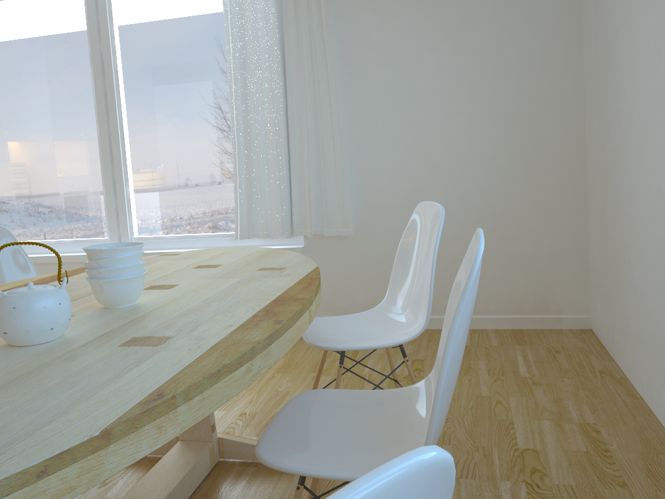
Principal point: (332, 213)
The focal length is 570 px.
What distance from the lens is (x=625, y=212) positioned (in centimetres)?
252

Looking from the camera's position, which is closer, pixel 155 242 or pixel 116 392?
pixel 116 392

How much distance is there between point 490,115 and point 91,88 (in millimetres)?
2709

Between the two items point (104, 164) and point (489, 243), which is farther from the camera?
point (104, 164)

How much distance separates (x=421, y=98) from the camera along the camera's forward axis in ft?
11.3

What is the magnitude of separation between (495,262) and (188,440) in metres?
2.09

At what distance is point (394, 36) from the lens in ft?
11.3

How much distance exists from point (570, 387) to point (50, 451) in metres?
2.36

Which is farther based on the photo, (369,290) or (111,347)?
(369,290)

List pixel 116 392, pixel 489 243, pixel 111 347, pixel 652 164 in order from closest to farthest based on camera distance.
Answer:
pixel 116 392
pixel 111 347
pixel 652 164
pixel 489 243

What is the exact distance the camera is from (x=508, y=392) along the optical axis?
100.0 inches

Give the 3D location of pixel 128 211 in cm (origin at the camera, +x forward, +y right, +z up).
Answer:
(404, -143, 1)

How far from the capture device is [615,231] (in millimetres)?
2709

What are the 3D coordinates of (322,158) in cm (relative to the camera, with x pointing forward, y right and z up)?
(354, -6, 34)

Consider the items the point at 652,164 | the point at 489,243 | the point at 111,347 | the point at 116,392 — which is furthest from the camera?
the point at 489,243

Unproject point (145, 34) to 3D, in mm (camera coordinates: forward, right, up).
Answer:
(3894, -1265, 1213)

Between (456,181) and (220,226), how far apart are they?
160 centimetres

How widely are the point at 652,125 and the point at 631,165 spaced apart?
1.07 feet

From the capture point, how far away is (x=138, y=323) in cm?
130

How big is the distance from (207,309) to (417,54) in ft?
8.17

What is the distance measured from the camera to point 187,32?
383cm

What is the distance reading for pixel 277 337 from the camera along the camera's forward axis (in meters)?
1.18

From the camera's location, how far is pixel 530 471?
1904 mm
